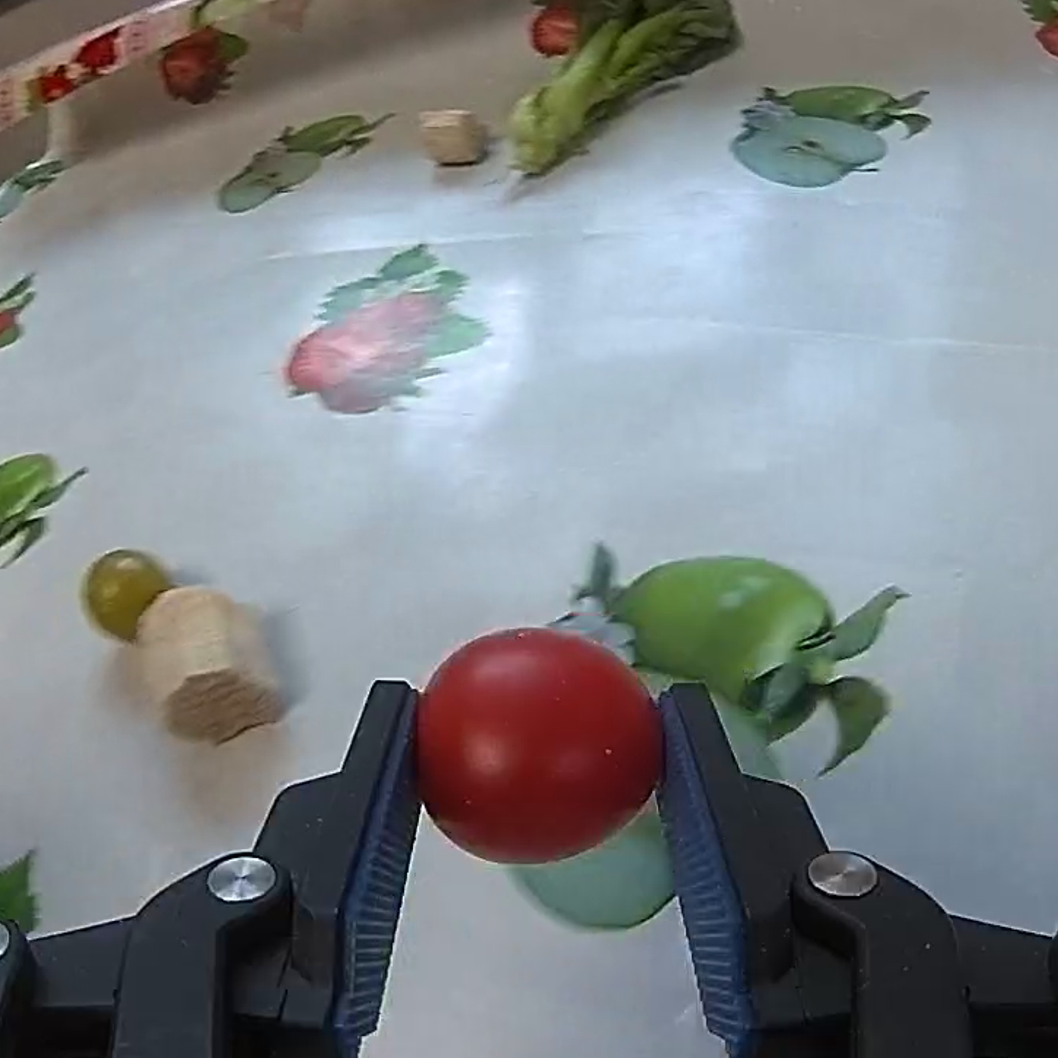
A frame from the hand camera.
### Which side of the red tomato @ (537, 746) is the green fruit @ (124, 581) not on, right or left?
right

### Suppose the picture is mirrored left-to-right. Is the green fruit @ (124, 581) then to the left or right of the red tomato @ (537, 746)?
right

